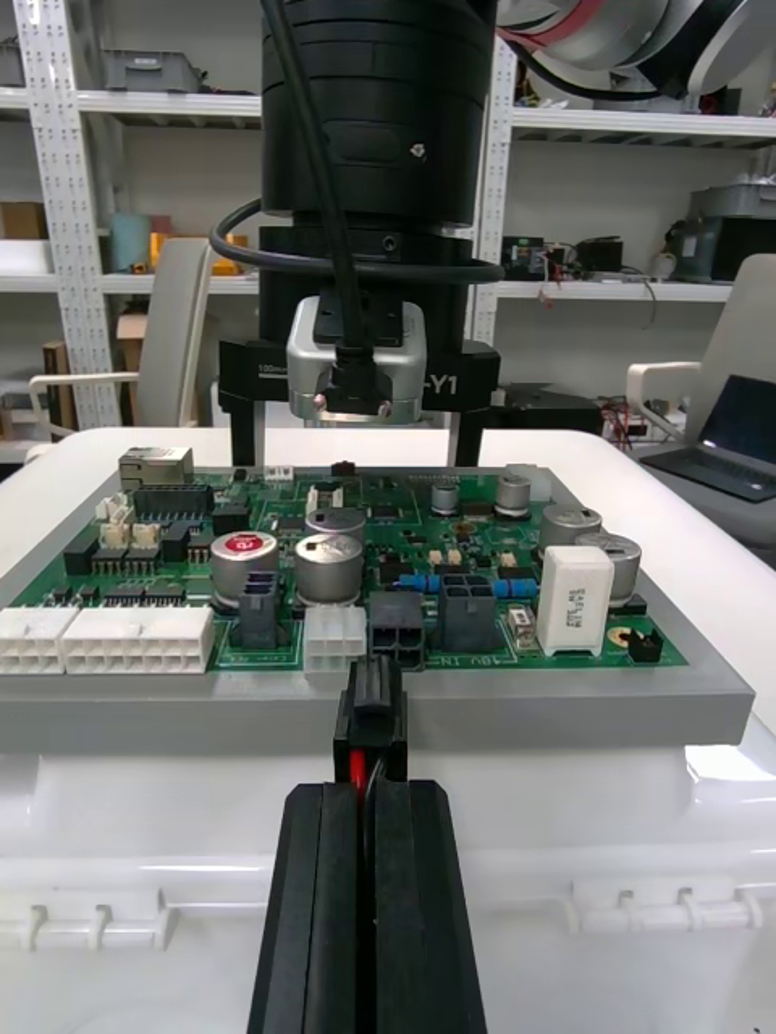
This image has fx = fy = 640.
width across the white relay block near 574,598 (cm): 1.6
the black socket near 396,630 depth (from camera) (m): 0.146
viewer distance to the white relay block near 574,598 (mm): 146
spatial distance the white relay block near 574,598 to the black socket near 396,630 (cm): 4.2
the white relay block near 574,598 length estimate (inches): 1.0
